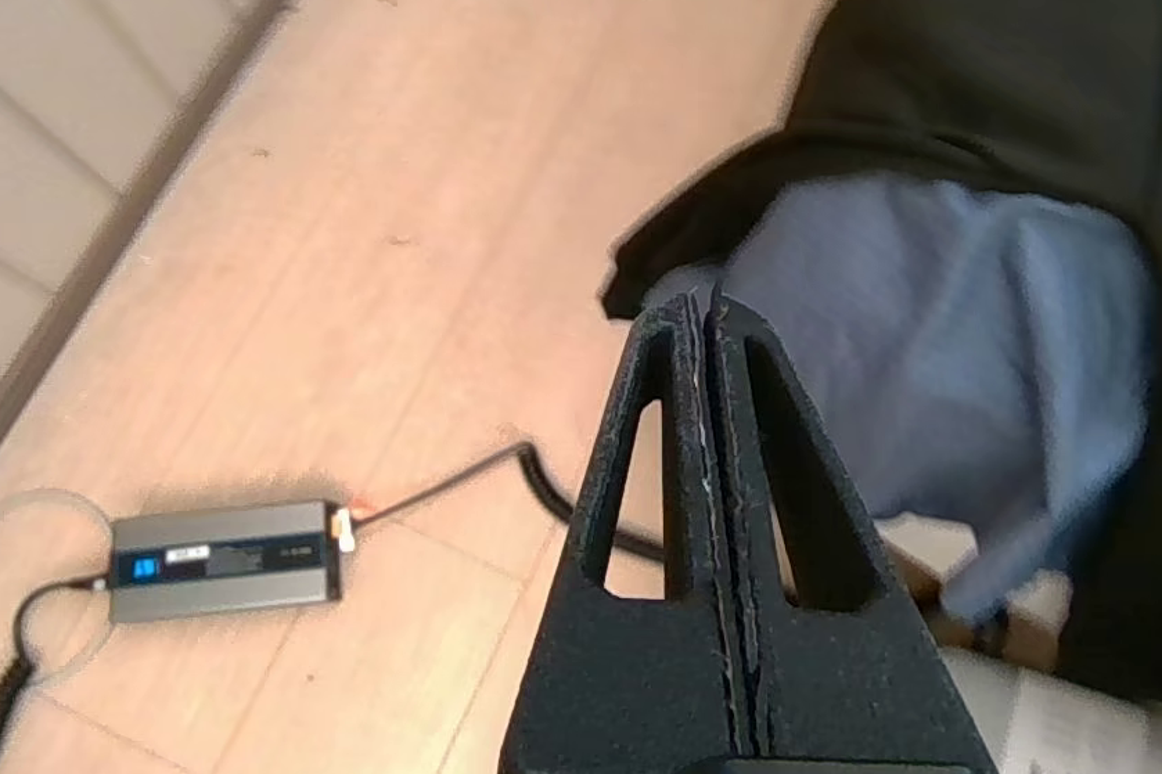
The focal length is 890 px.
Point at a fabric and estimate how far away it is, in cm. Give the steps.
Pixel: (948, 298)
Opposite edges: (808, 184), (1107, 493)
Size in the image = sqrt((1107 - 808)^2 + (493 - 184)^2) = 430 px
Real size: about 20.9 cm
Depth = focal length * real size / size in the image = 890 * 20.9 / 430 = 43.3 cm
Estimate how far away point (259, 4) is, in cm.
110.1
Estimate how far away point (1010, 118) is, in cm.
42.0
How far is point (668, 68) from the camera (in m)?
1.125
